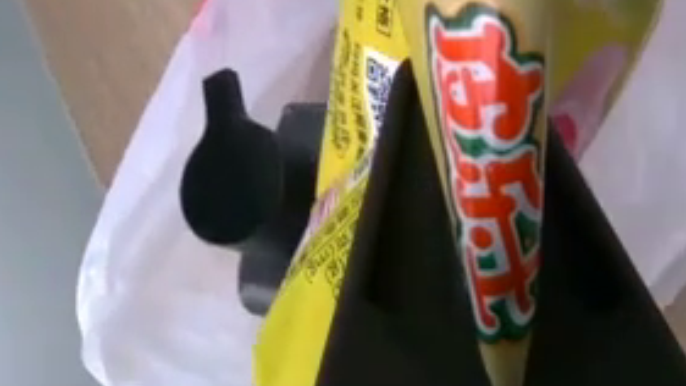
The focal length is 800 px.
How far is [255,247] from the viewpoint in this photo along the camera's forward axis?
0.21 metres

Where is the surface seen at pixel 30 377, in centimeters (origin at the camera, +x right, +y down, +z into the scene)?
(-51.6, 30.2, 138.5)

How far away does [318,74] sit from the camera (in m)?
0.29

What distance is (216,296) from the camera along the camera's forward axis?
26.5 cm

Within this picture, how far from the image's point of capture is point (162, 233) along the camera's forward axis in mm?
269

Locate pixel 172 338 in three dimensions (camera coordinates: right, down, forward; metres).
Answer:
(-0.051, 0.044, 0.251)

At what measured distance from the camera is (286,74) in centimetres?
28.6

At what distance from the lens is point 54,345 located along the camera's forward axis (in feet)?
4.52

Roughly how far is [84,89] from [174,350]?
0.716ft

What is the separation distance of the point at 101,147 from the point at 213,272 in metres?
0.16

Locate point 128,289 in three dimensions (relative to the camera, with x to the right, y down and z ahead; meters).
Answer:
(-0.067, 0.029, 0.257)

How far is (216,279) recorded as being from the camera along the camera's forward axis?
0.27 metres

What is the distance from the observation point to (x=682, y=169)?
0.21 metres

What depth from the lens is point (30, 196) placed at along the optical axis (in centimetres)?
150.5
